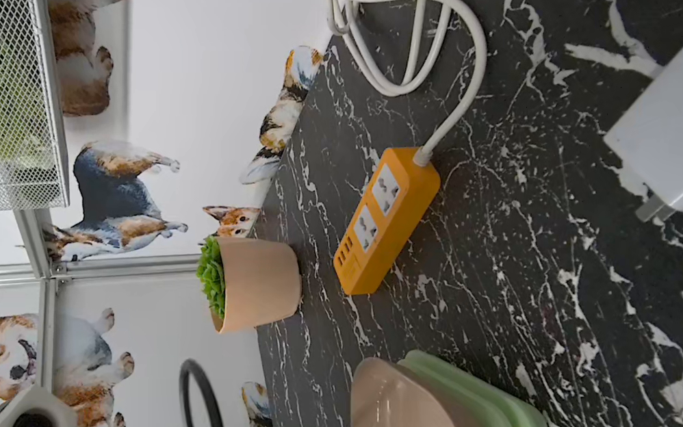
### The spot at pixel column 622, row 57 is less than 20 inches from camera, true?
yes

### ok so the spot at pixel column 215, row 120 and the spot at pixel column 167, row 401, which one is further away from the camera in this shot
the spot at pixel column 167, row 401

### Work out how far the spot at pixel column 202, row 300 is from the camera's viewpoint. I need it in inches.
38 inches

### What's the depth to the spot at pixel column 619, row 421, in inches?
11 inches

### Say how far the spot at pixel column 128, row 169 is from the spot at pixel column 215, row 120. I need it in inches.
7 inches

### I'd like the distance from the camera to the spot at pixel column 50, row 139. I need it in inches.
18 inches

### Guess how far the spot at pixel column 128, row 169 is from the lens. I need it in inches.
28 inches

